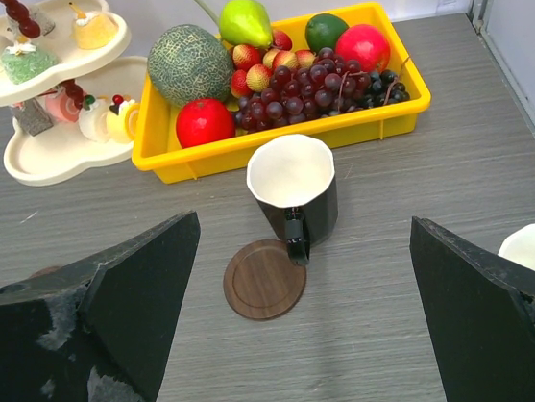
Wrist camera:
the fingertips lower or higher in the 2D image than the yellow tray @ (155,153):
lower
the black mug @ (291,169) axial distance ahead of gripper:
16.6 cm
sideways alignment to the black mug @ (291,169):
left 1.5 cm
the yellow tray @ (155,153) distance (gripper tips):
40.2 cm
